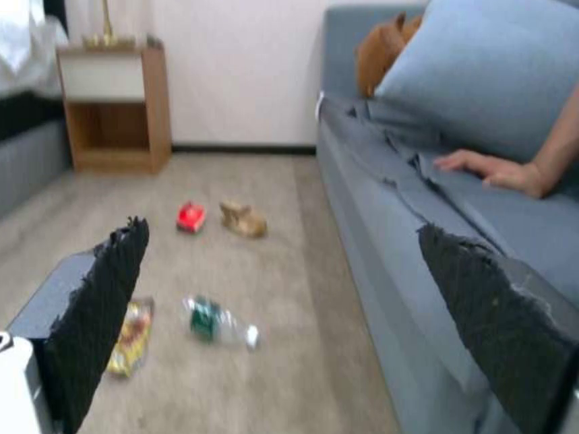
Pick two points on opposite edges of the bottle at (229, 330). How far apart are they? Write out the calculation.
Actual size ≈ 17.0 cm
Edges: (185, 309), (257, 344)
Size in pixels = √((257 - 185)² + (344 - 309)²) = 80 px
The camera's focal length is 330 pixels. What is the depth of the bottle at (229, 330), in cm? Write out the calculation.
Depth = focal length · actual size / size in pixels = 330 · 17.0 / 80 = 70.1 cm
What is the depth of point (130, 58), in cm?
142.4
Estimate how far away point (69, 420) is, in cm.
7.2
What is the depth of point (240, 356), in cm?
71.2
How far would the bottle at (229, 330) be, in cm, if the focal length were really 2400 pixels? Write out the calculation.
Depth = focal length · actual size / size in pixels = 2400 · 17.0 / 80 = 510.0 cm
